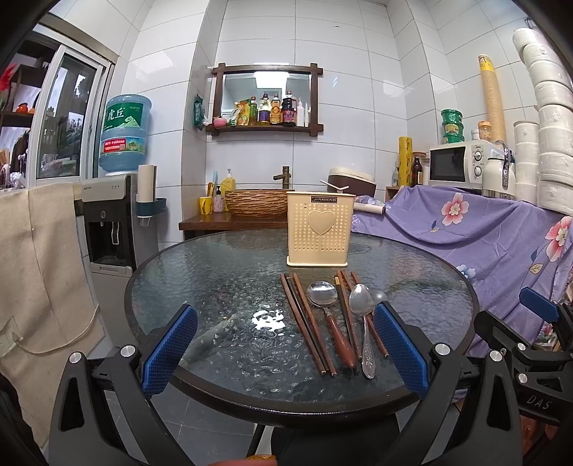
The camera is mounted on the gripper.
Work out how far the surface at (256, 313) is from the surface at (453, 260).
79.1 centimetres.
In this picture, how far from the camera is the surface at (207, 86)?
116.6 centimetres.
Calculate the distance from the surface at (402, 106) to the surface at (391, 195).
76.3 centimetres.
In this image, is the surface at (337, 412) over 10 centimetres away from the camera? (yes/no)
Yes.
